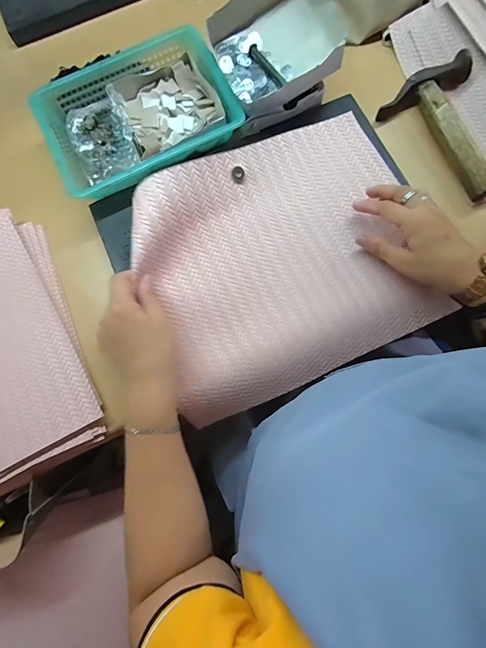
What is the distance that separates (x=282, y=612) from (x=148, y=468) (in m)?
0.176

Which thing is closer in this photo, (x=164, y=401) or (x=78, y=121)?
(x=164, y=401)

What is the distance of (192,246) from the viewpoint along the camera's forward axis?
1.255 feet

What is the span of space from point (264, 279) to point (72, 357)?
0.263 metres

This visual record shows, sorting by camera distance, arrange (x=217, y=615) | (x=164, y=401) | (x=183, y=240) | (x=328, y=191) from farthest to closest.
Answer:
(x=328, y=191) > (x=183, y=240) > (x=164, y=401) > (x=217, y=615)

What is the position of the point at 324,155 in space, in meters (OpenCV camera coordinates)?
(0.110, -0.229, 0.421)

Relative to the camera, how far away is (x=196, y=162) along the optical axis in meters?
0.365

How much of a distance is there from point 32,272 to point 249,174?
31.5 centimetres

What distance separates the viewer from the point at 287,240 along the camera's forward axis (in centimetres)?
40.1

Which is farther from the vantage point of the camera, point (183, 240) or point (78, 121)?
point (78, 121)

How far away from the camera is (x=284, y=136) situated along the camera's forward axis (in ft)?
1.351

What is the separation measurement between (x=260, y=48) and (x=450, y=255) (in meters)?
0.374

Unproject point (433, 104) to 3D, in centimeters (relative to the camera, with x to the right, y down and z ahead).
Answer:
(26.0, -30.0, 42.2)

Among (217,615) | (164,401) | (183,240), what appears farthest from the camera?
(183,240)

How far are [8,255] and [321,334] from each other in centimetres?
42.4

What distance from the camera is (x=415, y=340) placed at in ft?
1.545

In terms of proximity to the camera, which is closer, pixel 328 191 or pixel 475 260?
pixel 475 260

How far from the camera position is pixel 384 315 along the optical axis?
0.391 metres

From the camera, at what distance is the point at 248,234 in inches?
15.73

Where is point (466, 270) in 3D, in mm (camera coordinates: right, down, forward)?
(234, -57, 324)

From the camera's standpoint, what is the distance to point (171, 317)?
368 millimetres

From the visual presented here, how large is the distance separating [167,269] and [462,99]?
48.0 centimetres

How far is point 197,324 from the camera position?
1.237 feet
